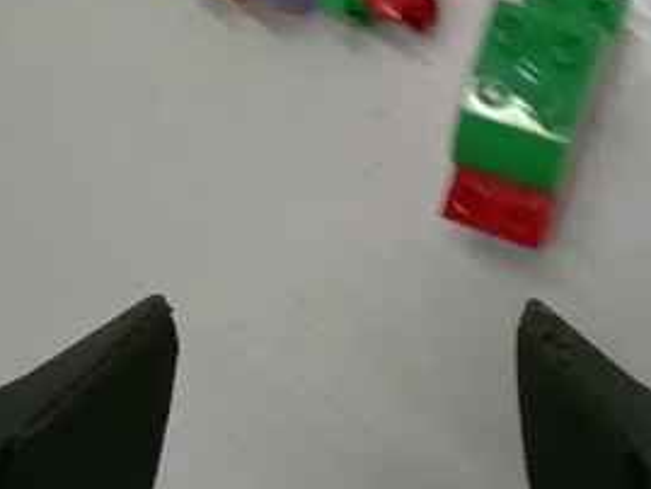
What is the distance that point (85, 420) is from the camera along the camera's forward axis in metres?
0.11

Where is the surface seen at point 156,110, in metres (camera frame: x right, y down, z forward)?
(-0.063, -0.051, 0.360)

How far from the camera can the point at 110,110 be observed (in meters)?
0.37

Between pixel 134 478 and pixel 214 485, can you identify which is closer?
pixel 134 478

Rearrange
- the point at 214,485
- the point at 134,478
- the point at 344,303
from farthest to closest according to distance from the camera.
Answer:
the point at 214,485 → the point at 344,303 → the point at 134,478

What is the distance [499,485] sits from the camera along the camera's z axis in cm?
32.6

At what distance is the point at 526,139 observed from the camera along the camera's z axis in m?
0.25

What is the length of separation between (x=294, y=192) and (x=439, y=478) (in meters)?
0.11

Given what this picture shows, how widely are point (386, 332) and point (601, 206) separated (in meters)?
0.09

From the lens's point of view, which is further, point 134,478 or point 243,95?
point 243,95

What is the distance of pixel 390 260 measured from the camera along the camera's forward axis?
1.095 ft

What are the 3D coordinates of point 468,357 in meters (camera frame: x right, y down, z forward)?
(0.050, 0.039, 0.327)

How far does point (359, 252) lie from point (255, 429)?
7.8 cm

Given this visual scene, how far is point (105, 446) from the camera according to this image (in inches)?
4.51

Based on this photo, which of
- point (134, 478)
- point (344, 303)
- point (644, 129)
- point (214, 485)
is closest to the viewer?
point (134, 478)

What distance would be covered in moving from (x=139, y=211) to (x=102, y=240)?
0.02 metres

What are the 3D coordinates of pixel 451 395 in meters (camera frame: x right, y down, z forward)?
(0.044, 0.052, 0.330)

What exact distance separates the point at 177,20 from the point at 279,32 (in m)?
0.04

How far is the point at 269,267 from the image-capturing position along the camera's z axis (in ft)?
1.14

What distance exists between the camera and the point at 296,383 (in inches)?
13.72

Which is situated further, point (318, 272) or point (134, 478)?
point (318, 272)

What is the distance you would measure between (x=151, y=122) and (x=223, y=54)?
0.127ft

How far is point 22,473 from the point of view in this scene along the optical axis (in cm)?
9.0
